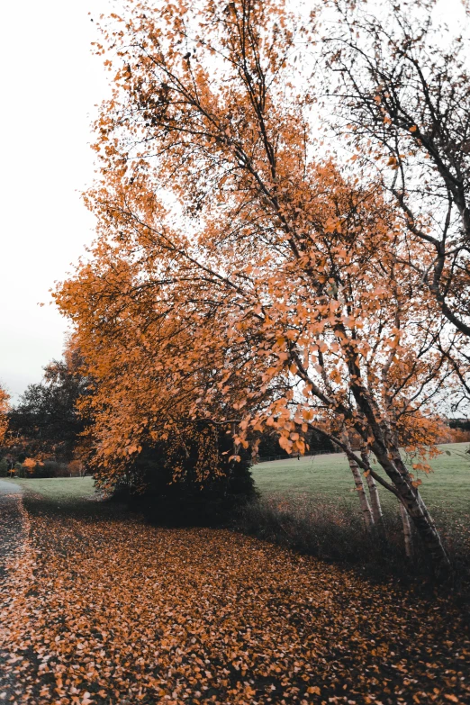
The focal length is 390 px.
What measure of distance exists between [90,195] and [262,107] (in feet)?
15.1

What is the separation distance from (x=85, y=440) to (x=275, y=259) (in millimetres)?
15971

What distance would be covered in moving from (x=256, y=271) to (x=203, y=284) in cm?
219

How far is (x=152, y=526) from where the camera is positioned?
606 inches

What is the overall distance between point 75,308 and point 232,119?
14.9 ft

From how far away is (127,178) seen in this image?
7367 millimetres

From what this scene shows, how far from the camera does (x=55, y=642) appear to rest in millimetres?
5742

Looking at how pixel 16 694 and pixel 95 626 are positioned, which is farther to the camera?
pixel 95 626

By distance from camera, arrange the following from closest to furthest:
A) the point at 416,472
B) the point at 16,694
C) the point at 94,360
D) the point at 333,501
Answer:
the point at 16,694
the point at 94,360
the point at 333,501
the point at 416,472

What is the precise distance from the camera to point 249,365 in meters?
6.99

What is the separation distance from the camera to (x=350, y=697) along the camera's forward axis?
4590 millimetres

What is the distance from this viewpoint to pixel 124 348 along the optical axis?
7.85 meters

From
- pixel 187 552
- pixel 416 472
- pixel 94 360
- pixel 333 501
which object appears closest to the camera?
pixel 94 360

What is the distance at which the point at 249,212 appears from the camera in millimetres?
7418

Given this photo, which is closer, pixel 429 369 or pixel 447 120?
pixel 447 120

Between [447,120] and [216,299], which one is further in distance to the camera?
[216,299]

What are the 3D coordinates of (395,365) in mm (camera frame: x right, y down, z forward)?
(3631, 285, 8766)

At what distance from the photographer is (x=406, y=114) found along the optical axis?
573 cm

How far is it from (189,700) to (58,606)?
3768mm

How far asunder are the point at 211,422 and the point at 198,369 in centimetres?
248

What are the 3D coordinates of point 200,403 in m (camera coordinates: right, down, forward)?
(-0.69, 1.02, 7.68)

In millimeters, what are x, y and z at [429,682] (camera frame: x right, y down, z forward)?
(2387, 4046, 4750)

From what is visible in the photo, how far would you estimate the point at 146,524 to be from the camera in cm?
1577
